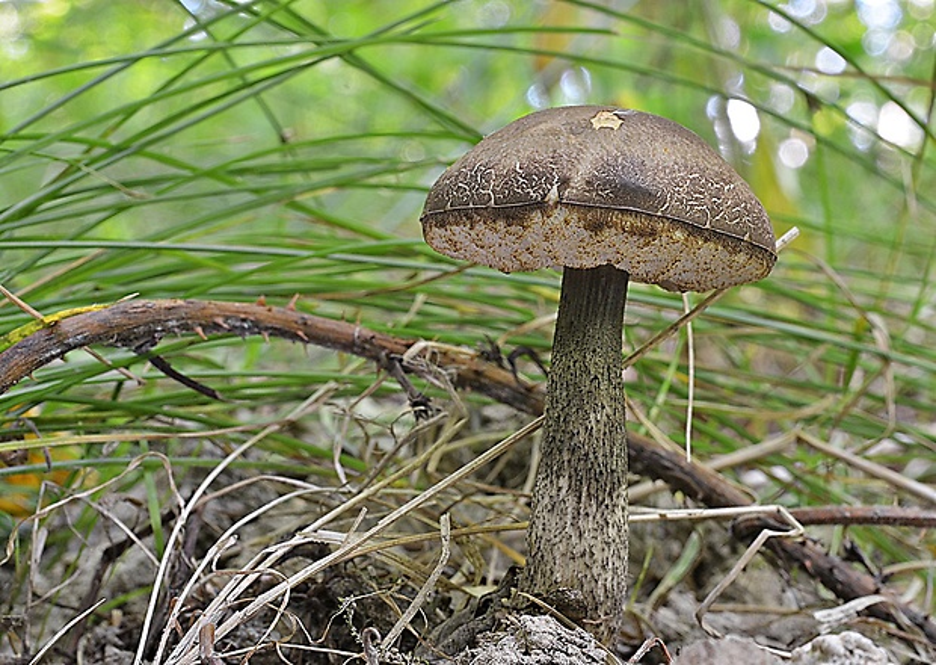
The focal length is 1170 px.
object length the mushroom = 11.4 centimeters
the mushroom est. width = 7.6 centimeters
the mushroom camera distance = 25.5 centimeters
